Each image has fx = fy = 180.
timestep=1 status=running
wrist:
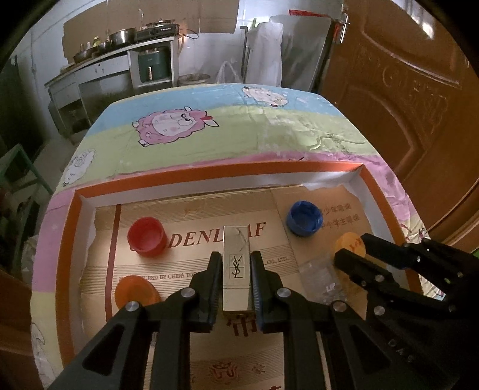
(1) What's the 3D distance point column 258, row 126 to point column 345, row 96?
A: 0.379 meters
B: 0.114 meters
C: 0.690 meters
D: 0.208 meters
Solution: C
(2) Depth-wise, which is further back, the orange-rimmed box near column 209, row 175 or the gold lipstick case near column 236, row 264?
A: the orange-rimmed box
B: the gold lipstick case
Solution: A
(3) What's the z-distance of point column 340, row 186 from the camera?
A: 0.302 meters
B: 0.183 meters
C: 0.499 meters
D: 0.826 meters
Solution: B
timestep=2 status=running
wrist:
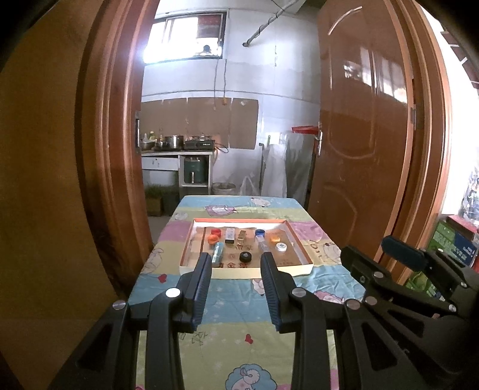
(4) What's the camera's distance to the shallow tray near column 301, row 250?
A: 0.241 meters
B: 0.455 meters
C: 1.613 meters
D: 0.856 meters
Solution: B
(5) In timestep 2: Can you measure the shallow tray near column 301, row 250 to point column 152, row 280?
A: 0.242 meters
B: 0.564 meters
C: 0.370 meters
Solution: C
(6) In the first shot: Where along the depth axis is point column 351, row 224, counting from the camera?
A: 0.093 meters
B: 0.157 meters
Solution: B
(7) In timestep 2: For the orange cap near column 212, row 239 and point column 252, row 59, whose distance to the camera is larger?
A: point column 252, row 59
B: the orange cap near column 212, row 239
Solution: A
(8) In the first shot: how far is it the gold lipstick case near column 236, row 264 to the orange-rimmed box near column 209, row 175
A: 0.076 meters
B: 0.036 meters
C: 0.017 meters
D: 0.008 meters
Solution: A
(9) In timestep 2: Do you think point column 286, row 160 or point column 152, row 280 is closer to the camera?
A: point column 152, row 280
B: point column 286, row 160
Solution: A
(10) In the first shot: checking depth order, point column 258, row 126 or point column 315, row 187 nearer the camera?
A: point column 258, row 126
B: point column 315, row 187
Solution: B
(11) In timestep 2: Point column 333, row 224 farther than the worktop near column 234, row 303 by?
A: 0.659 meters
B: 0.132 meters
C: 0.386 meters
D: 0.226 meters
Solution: A
